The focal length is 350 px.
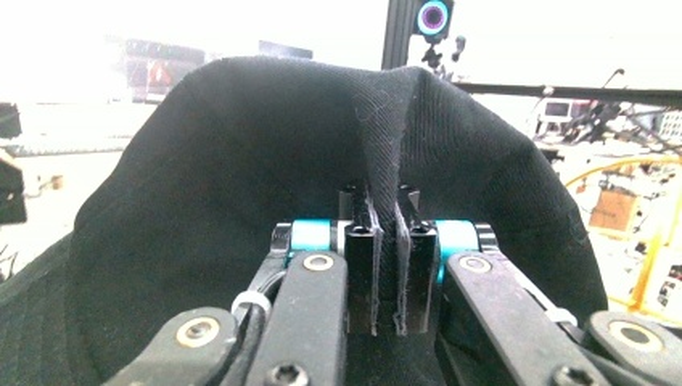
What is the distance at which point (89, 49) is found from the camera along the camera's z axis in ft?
4.65

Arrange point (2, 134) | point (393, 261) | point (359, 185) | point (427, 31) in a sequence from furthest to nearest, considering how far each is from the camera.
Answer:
point (2, 134)
point (427, 31)
point (359, 185)
point (393, 261)

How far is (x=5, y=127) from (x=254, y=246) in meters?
1.74

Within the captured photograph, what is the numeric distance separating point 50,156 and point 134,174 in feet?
4.55

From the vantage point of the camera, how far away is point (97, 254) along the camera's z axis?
0.399 ft

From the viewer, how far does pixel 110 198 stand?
124mm

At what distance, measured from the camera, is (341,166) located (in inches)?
5.13

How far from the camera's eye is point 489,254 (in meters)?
0.08

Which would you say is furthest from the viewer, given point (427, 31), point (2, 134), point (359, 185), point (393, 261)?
point (2, 134)

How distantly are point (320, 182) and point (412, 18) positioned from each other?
129.3cm

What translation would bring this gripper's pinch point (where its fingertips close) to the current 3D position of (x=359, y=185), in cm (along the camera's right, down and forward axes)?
(-0.4, -1.0, 0.3)

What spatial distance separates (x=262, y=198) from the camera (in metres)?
0.14

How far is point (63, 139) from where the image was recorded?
1.39 m

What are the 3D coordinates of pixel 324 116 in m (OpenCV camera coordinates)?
(-0.006, -0.027, 0.123)

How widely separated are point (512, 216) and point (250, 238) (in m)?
0.11

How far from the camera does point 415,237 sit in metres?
0.08

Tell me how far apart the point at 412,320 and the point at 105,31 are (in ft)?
6.06

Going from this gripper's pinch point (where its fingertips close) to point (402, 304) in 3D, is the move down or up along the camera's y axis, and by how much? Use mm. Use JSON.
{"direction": "down", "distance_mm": 21}

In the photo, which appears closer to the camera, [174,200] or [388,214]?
[388,214]

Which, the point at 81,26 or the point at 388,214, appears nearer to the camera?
the point at 388,214

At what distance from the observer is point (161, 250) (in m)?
0.13

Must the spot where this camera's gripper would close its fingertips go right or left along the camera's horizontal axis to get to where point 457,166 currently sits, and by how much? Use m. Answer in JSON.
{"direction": "right", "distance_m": 0.038}

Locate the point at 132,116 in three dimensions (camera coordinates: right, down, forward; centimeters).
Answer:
(-101.6, -37.2, 168.8)

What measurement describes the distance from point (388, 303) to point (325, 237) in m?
0.03

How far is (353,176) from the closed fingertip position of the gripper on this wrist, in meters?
0.02

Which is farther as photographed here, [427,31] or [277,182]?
[427,31]

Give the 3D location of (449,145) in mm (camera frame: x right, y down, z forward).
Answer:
(42, -19, 137)
